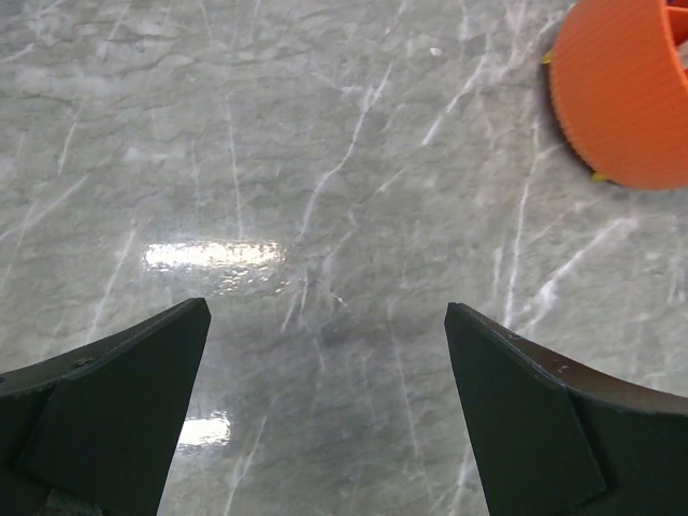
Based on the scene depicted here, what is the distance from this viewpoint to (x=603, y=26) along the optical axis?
0.220 meters

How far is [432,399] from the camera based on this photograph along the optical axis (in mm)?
262

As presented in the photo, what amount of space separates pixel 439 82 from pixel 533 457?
0.840 ft

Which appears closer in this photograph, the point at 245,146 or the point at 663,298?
the point at 245,146

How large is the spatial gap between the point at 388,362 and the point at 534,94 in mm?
213

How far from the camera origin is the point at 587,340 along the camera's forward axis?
286 mm

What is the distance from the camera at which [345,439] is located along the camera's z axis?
250mm

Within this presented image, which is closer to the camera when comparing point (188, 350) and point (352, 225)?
point (188, 350)

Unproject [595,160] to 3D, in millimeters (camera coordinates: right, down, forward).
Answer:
(156, -62, 257)

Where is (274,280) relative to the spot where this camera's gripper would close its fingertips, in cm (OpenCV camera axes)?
(-3.4, -0.6, 10.1)

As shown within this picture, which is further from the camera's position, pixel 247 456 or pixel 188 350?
pixel 247 456

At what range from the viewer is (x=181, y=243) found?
0.795ft

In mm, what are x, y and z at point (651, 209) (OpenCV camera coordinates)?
(227, -38, 305)

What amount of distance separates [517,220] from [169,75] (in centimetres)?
24.0

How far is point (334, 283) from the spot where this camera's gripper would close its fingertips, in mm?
108

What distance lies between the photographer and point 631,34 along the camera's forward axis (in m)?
0.204

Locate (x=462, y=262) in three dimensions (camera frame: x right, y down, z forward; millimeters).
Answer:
(78, 1, 274)

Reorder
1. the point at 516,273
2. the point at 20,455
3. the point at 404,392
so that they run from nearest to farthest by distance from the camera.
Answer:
the point at 20,455
the point at 404,392
the point at 516,273

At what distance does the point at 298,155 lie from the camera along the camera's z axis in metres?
0.259

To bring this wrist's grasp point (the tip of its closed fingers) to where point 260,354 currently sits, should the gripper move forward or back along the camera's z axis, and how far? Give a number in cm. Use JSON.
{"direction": "forward", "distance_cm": 9.6}

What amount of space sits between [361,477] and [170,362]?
6.97 inches

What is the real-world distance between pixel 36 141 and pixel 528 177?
30.4 cm

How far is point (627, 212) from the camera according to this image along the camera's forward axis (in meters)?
0.301

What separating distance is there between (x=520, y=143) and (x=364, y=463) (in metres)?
0.234

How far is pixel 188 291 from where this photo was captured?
0.241 meters

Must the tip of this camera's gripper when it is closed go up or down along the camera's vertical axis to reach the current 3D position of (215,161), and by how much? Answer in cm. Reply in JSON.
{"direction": "up", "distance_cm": 7.7}

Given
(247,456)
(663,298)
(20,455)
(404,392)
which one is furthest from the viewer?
(663,298)
